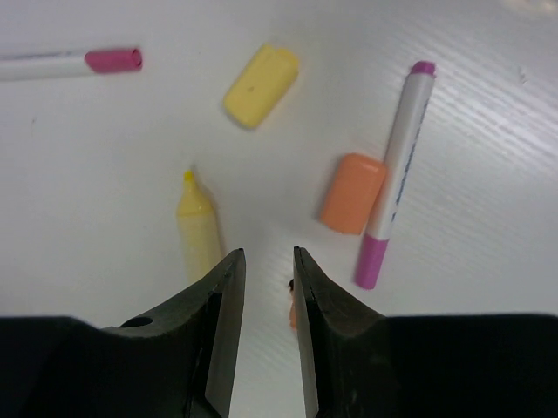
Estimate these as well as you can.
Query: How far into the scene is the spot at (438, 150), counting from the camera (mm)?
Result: That's 179 millimetres.
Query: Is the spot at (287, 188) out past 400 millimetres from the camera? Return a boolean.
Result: false
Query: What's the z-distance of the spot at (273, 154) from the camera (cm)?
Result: Somewhere near 19.7 centimetres.
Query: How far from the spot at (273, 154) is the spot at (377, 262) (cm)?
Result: Estimated: 8.4 centimetres.
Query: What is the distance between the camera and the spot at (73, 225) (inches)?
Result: 9.2 inches from the camera.
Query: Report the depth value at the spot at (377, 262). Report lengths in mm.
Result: Its depth is about 191 millimetres.
